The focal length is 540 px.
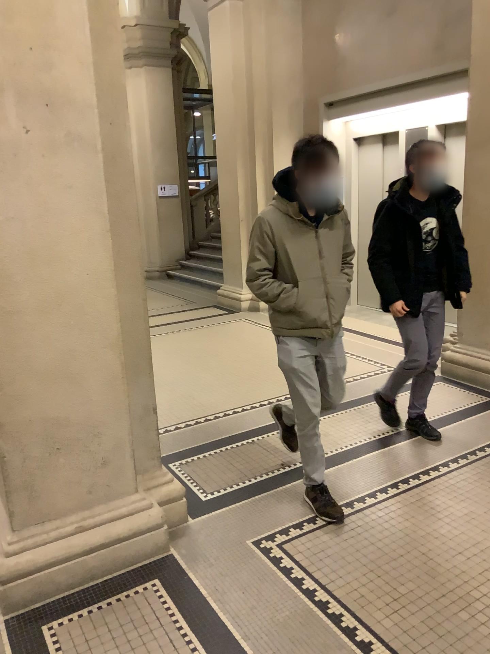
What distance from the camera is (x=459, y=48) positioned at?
14.0 ft

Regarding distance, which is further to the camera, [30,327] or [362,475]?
[362,475]

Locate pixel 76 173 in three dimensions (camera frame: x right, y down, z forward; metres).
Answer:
(-0.65, -0.57, 2.11)

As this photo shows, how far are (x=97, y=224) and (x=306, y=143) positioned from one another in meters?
1.02

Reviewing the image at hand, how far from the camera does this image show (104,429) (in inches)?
93.0

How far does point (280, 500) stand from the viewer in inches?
113

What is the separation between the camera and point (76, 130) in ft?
6.81

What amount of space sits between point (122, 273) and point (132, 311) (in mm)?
196

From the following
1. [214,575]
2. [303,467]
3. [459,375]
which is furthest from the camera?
[459,375]

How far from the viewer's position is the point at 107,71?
6.93ft

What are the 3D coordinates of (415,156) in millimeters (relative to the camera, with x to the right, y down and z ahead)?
(1006, -958, 3168)

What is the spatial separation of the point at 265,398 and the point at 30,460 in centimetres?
237

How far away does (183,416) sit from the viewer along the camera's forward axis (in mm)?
3984

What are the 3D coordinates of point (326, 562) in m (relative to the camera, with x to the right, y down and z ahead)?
(0.36, 1.05, 2.36)

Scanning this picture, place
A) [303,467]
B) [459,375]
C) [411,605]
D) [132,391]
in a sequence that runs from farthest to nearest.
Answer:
[459,375], [303,467], [132,391], [411,605]

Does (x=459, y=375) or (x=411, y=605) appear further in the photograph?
(x=459, y=375)

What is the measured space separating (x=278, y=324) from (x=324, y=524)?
0.98 m

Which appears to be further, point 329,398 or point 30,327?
point 329,398

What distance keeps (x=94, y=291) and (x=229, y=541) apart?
1.31 metres

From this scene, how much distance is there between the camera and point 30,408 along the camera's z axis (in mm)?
2170

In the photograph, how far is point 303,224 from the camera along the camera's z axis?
2545 mm

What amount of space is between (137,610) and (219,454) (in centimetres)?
132

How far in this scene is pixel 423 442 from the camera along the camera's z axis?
343cm
